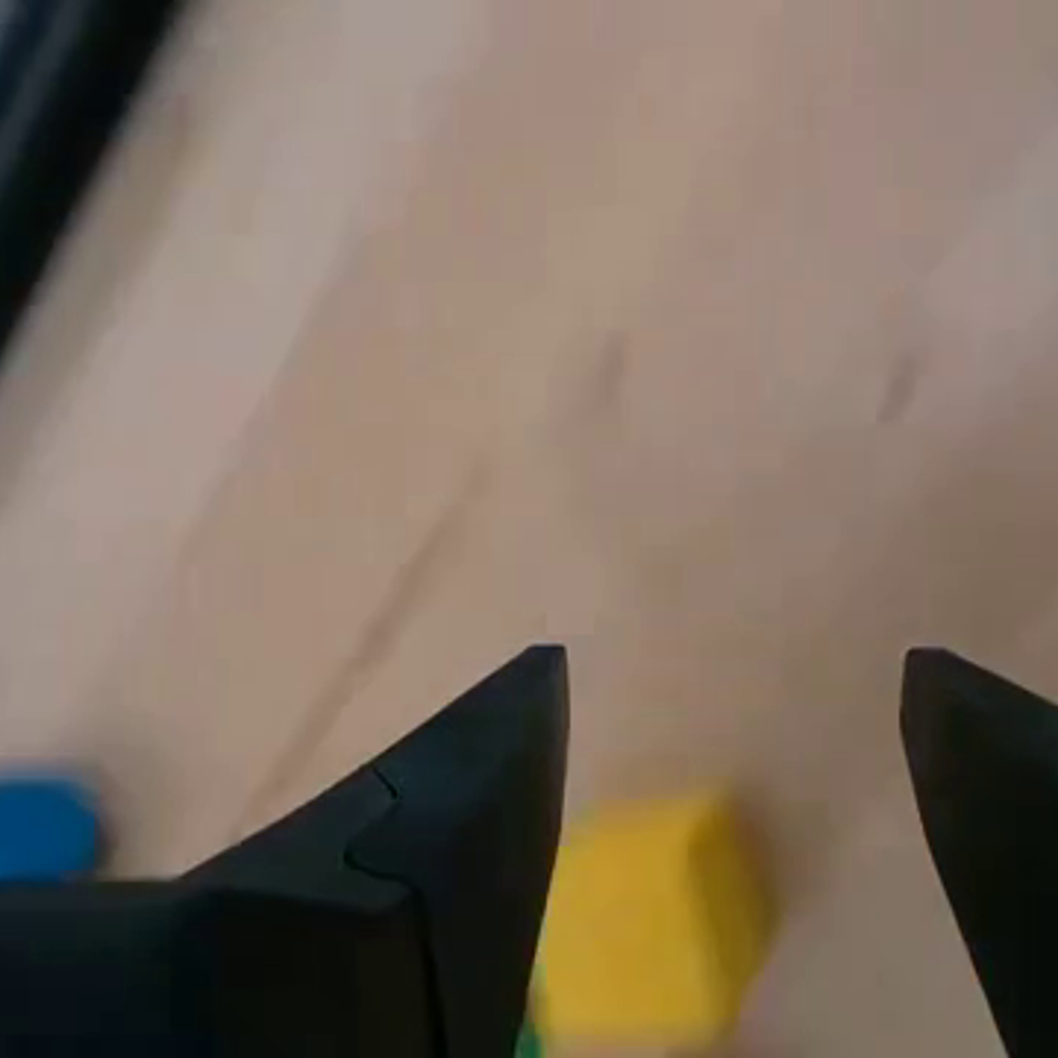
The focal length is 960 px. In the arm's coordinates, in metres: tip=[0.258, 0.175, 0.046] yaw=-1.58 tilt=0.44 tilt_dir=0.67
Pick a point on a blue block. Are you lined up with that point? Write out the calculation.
Blue block: at (10, 830)
Going straight down, the gripper lands at: (801, 648)
Gap right in the picture: about -0.161 m
Gap up in the picture: about -0.040 m
Picture right, in the arm's axes = (cos(yaw), sin(yaw)) = (cos(-1.58), sin(-1.58)) = (-0.009, -1.000)
Picture up, in the arm's axes = (-sin(yaw), cos(yaw)) = (1.000, -0.009)
Move = gap right * picture right + gap up * picture up = -0.161 * (-0.009, -1.000) + (-0.040) * (1.000, -0.009) = (-0.039, 0.161) m
Target = tip + move = (0.258, 0.175) + (-0.039, 0.161) = (0.219, 0.336) m
Distance to move = sqrt((-0.039)^2 + 0.161^2) = 0.166 m
Lined up (within 0.02 m)? 0.166 >= 0.02, so no
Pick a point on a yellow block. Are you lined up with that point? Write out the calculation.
Yellow block: at (648, 903)
Going straight down, the gripper lands at: (801, 648)
Gap right in the picture: about -0.019 m
Gap up in the picture: about -0.035 m
Picture right, in the arm's axes = (cos(yaw), sin(yaw)) = (cos(-1.58), sin(-1.58)) = (-0.009, -1.000)
Picture up, in the arm's axes = (-sin(yaw), cos(yaw)) = (1.000, -0.009)
Move = gap right * picture right + gap up * picture up = -0.019 * (-0.009, -1.000) + (-0.035) * (1.000, -0.009) = (-0.035, 0.019) m
Target = tip + move = (0.258, 0.175) + (-0.035, 0.019) = (0.223, 0.194) m
Distance to move = sqrt((-0.035)^2 + 0.019^2) = 0.040 m
Lined up (within 0.02 m)? 0.040 >= 0.02, so no
